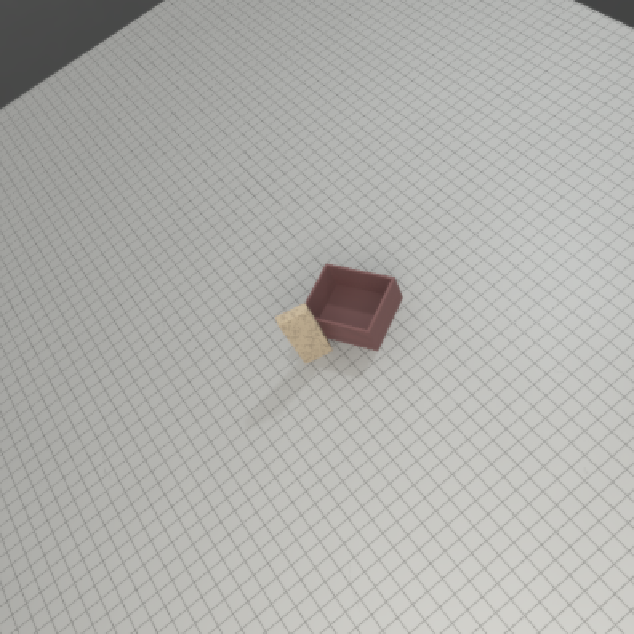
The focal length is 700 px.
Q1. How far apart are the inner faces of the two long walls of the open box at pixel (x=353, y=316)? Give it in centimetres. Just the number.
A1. 6

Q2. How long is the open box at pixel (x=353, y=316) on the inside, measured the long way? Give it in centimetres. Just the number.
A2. 8

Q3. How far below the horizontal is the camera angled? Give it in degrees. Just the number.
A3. 51

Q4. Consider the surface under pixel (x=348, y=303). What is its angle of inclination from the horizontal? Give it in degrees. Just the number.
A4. 0

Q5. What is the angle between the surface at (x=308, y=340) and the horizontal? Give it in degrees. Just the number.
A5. 90

